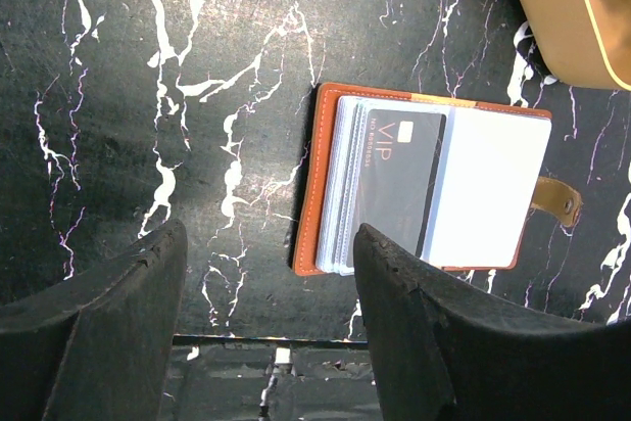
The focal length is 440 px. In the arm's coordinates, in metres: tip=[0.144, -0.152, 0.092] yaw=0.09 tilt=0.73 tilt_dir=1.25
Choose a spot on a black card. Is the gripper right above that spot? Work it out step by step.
Black card: at (404, 134)
Spot straight below the gripper: (216, 183)
Offset right in the picture: about 0.096 m
Offset up in the picture: about 0.022 m
Picture right, in the arm's axes = (cos(yaw), sin(yaw)) = (cos(0.09), sin(0.09)) = (0.996, 0.090)
Picture up, in the arm's axes = (-sin(yaw), cos(yaw)) = (-0.090, 0.996)
Move = offset right * picture right + offset up * picture up = 0.096 * (0.996, 0.090) + 0.022 * (-0.090, 0.996) = (0.094, 0.031) m
New position = tip + move = (0.144, -0.152) + (0.094, 0.031) = (0.238, -0.121) m
Length of the move = sqrt(0.094^2 + 0.031^2) = 0.099 m
Lined up (within 0.02 m)? 0.099 >= 0.02, so no
